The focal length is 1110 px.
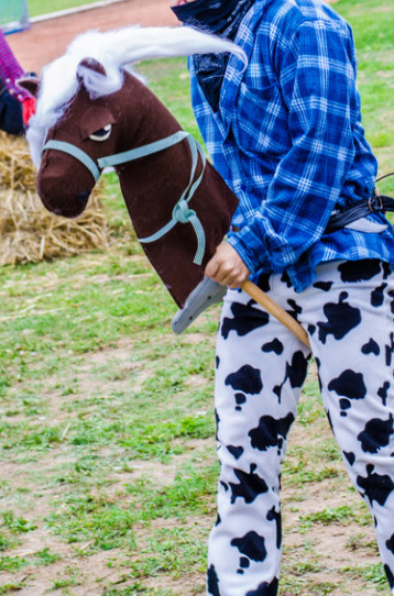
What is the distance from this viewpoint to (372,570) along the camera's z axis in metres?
3.31

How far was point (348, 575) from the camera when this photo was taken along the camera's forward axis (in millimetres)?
3305

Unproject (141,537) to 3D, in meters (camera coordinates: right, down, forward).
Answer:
(-0.19, 0.80, 3.74)

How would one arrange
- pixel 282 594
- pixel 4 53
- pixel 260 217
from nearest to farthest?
pixel 260 217, pixel 282 594, pixel 4 53

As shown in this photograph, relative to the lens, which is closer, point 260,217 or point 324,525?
point 260,217

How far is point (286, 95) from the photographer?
2572 mm

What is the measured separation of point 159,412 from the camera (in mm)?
4687

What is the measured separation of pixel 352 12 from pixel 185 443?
11.3m

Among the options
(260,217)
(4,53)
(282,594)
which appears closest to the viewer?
(260,217)

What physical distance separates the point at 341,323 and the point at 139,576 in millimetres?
1310

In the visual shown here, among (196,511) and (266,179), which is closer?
(266,179)

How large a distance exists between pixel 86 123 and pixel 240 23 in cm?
44

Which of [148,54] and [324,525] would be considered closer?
[148,54]

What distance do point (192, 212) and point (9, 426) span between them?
2.24 metres

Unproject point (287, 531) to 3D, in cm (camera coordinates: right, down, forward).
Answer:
(30, 76, 363)

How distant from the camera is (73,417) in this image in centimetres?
481

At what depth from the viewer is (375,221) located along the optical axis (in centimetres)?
267

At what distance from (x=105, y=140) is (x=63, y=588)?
1.55m

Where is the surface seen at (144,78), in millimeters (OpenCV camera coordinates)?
(-139, -585, 2940)

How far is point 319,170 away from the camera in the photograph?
255 centimetres

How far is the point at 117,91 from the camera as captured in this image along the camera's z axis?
2.71 meters

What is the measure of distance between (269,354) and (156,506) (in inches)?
53.9

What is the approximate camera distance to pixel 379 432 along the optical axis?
8.59 ft
